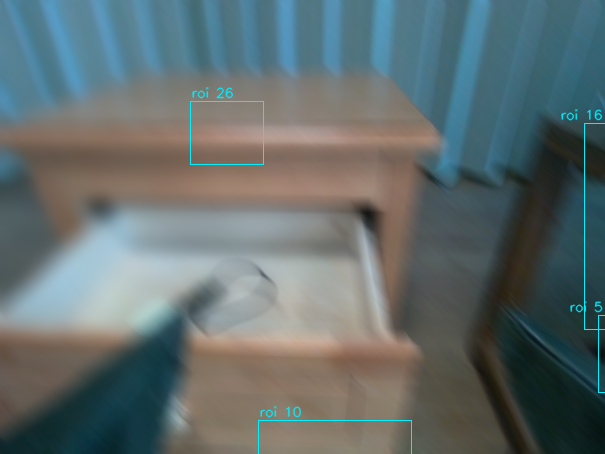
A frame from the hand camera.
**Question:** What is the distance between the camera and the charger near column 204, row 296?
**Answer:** Roughly 18.1 in

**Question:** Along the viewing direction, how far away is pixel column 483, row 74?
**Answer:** Roughly 49.3 in

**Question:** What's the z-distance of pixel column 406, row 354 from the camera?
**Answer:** Roughly 10.1 in

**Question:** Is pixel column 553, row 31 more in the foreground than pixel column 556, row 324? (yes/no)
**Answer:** No

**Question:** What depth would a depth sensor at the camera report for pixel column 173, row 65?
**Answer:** Roughly 50.4 in

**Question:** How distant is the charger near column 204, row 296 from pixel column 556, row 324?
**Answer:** Roughly 30.3 in

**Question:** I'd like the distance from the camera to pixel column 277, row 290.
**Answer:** Roughly 18.6 in

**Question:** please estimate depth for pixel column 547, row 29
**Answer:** Roughly 46.5 in

